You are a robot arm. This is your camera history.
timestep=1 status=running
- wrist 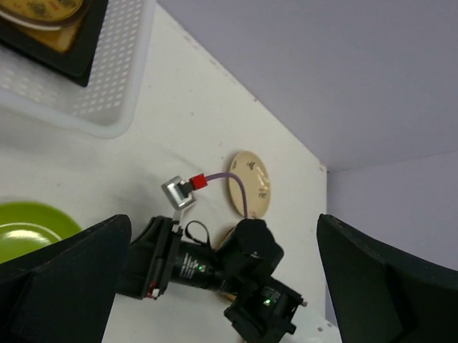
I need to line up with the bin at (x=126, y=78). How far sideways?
Left by 120 millimeters.

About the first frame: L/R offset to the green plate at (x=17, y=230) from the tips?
Left by 226 millimeters.

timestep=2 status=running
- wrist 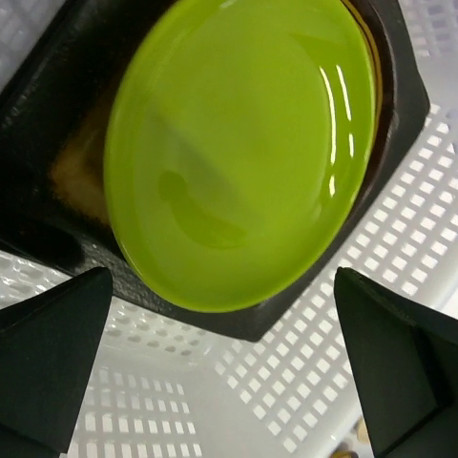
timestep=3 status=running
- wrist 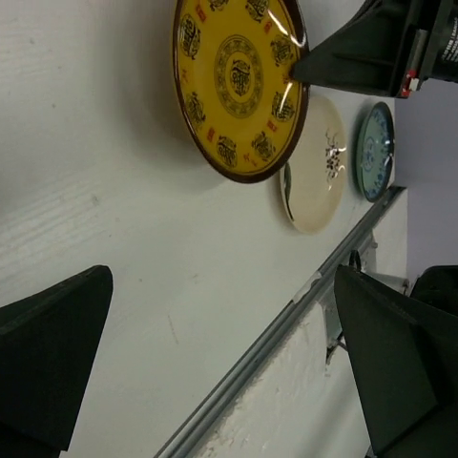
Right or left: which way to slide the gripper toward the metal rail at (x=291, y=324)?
Right.

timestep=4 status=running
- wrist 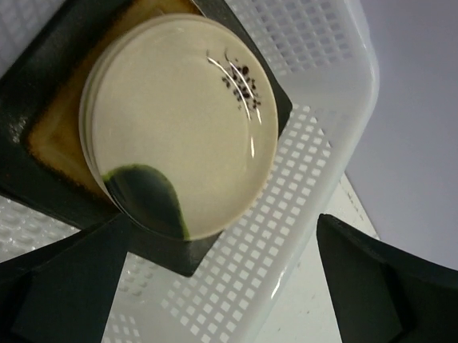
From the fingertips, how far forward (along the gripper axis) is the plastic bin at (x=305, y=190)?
Approximately 99 millimeters.

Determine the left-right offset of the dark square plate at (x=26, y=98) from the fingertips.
Left by 117 millimeters.

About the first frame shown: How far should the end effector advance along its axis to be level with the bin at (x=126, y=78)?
Approximately 244 millimeters.

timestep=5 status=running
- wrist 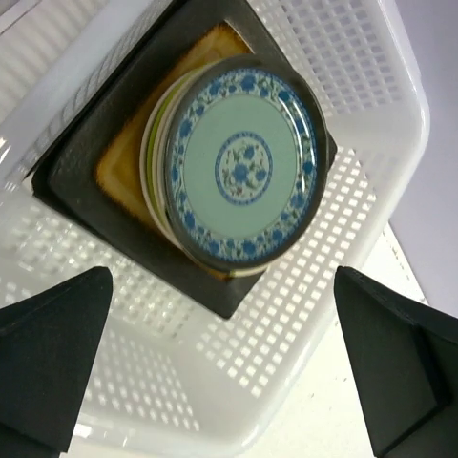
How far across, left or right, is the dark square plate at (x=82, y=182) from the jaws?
Left by 93 millimeters.

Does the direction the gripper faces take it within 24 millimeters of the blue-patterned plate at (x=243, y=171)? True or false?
False.

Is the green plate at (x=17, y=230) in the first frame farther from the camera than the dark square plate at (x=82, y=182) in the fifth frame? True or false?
True.

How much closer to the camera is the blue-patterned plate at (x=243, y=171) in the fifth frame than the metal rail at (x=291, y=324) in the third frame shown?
174 millimeters.

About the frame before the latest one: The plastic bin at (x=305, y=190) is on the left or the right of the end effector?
Right.

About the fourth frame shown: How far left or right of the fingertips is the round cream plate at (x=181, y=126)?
Left by 31 millimeters.

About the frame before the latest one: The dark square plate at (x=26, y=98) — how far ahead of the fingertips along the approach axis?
Approximately 73 millimeters.

